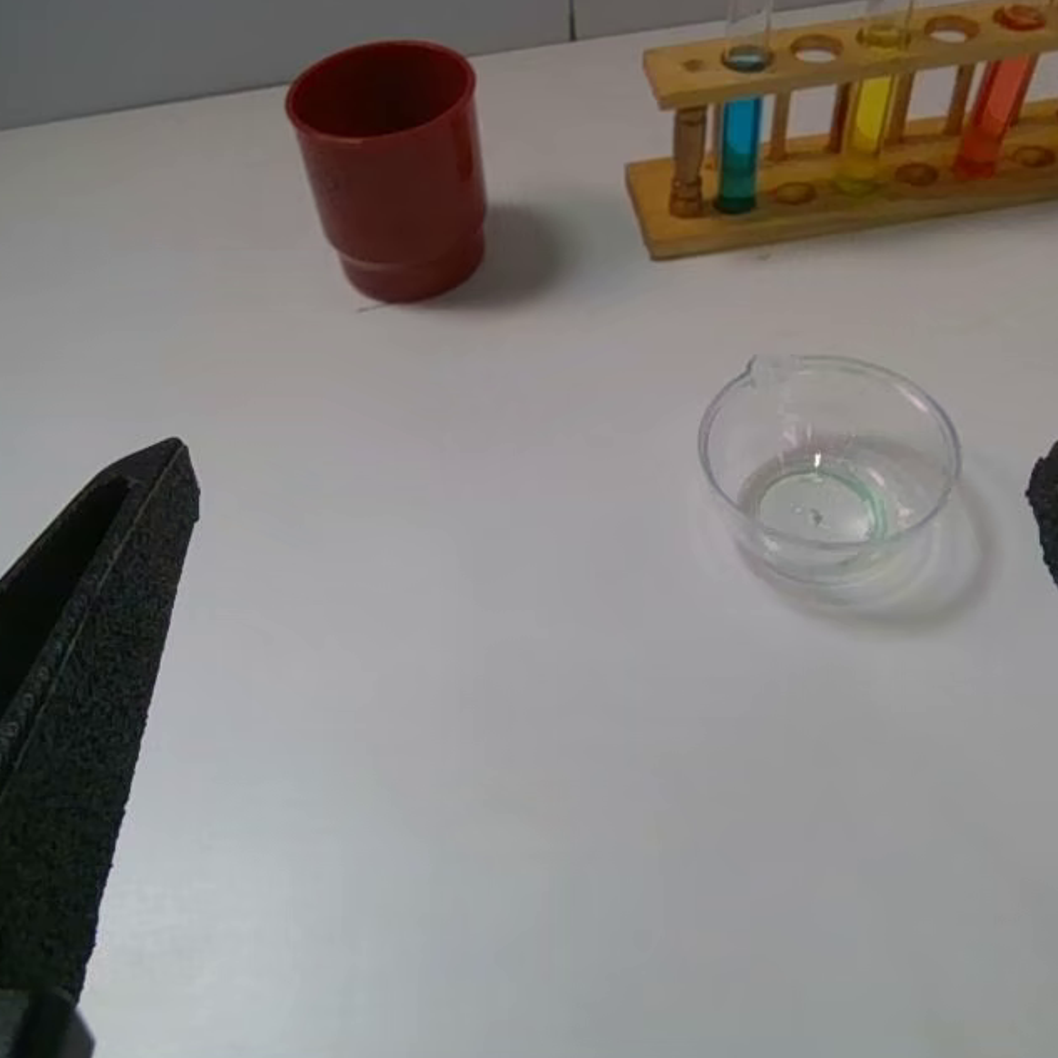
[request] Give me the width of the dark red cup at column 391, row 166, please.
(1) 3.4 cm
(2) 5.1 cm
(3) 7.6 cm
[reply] (3)
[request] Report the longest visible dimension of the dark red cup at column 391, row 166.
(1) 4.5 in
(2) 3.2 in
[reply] (1)
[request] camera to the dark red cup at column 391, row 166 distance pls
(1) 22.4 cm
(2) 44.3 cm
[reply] (2)
